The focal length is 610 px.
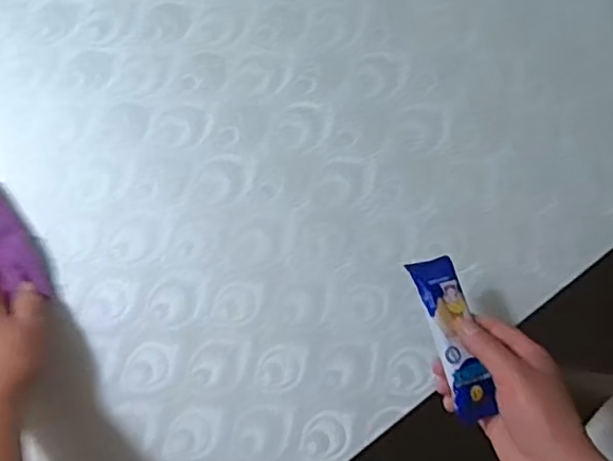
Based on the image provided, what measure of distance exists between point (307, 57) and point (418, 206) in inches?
7.30

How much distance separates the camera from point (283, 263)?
0.57 m

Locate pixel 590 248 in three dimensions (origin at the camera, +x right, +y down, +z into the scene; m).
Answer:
(0.270, 0.015, 0.599)

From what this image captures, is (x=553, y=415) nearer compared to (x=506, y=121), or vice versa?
(x=553, y=415)

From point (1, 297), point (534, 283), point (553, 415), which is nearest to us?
point (553, 415)

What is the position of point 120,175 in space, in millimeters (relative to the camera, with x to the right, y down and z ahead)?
(-181, -54, 584)

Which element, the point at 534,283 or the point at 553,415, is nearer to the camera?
the point at 553,415

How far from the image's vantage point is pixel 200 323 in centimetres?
56.5

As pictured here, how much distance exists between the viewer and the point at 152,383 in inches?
21.88

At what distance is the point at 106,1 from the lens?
618 mm

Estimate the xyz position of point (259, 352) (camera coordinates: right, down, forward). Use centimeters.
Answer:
(-4.2, 10.7, 56.3)

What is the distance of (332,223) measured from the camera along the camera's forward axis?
58.2 cm

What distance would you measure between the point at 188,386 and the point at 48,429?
12.6 cm

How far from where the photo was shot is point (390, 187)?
0.59m

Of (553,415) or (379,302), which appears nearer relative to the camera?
(553,415)

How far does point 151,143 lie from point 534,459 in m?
0.42

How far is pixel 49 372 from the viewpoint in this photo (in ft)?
1.80

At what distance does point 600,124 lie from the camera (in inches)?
23.97

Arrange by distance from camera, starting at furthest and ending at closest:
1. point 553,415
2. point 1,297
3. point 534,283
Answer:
1. point 534,283
2. point 1,297
3. point 553,415

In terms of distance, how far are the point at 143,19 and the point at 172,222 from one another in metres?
0.22

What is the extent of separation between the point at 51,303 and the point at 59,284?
18mm

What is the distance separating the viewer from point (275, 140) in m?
0.59

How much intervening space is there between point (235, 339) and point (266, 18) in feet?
1.05
